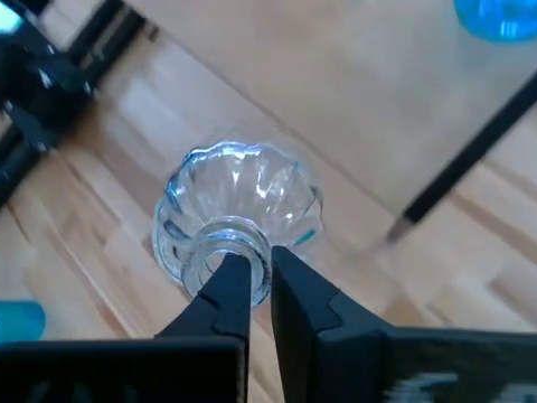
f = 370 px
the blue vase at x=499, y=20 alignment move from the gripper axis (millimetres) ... right by 148, then up by 81
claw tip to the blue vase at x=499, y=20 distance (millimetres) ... 216
